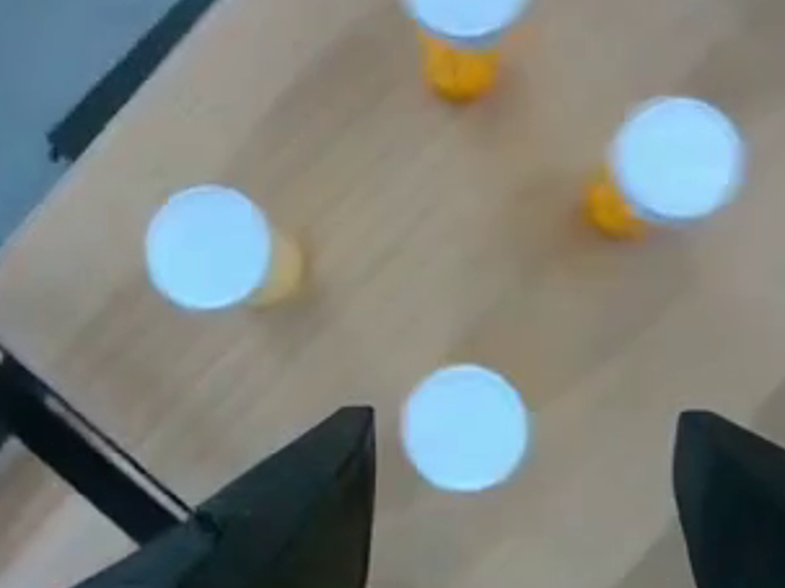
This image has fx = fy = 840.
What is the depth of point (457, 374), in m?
0.176
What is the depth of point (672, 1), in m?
0.238
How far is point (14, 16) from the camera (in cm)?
109.2
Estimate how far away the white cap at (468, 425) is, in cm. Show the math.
Physical size ≈ 2.6 cm
Edges: (421, 473), (509, 385)
Apparent size = √((509 − 421)² + (473 − 385)²) = 124 px
Depth = focal length × physical size ÷ apparent size = 840 × 2.6 ÷ 124 = 17.6 cm
